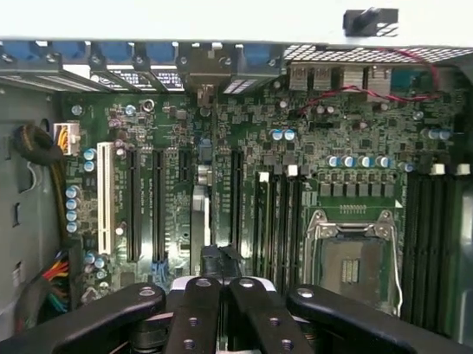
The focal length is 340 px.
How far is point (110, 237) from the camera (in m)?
0.261
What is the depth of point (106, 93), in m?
0.265
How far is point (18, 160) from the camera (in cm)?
21.5
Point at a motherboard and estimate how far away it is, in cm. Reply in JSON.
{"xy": [285, 172], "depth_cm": 26.2}
